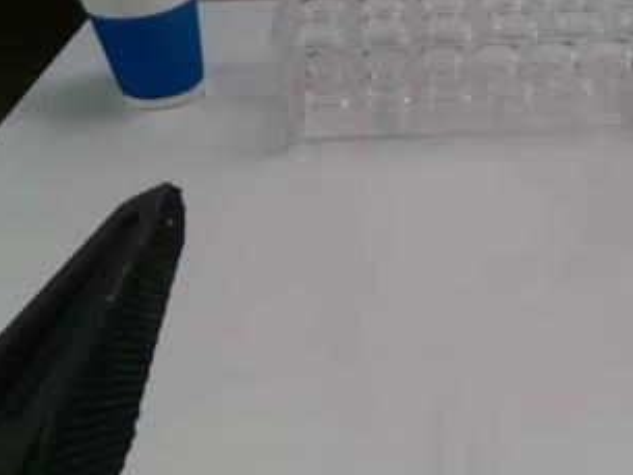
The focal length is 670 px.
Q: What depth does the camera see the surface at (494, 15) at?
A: It's 0.385 meters away.
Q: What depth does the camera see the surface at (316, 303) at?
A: It's 0.317 meters away.
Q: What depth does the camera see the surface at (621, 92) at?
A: It's 0.387 meters away.
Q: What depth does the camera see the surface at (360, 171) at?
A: It's 0.392 meters away.
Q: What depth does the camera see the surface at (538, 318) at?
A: It's 0.295 meters away.
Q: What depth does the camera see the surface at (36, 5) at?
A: It's 2.763 meters away.
